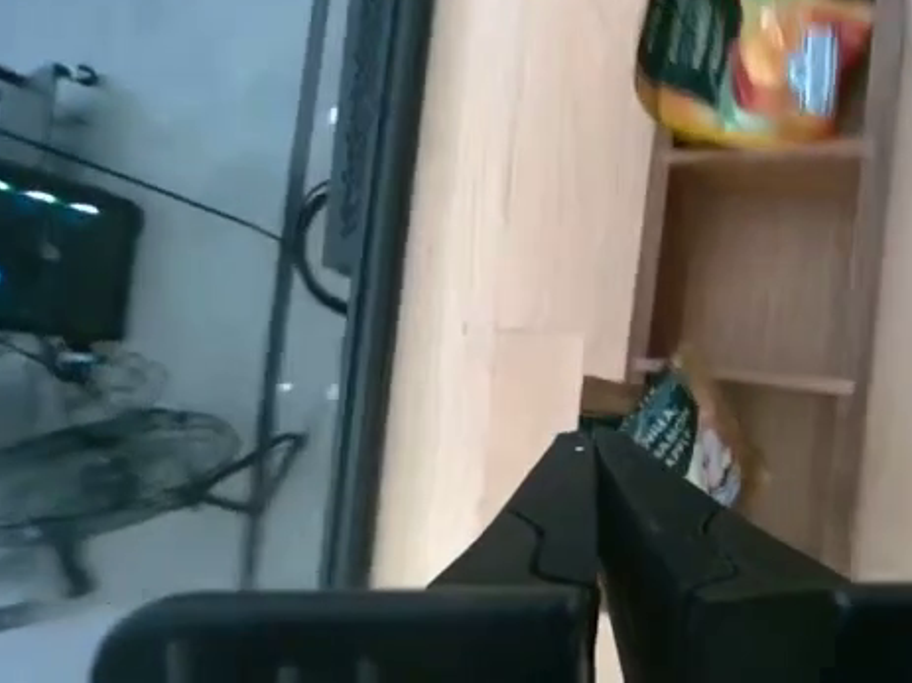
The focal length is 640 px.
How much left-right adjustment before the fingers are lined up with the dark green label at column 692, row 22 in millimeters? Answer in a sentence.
The sideways correction needed to align the end effector with the dark green label at column 692, row 22 is 44 mm right.
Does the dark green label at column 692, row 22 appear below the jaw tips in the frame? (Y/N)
N.
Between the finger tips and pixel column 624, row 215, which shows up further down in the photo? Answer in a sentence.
In the photo, the finger tips appear further down.
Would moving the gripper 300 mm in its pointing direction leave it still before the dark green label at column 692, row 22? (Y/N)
N
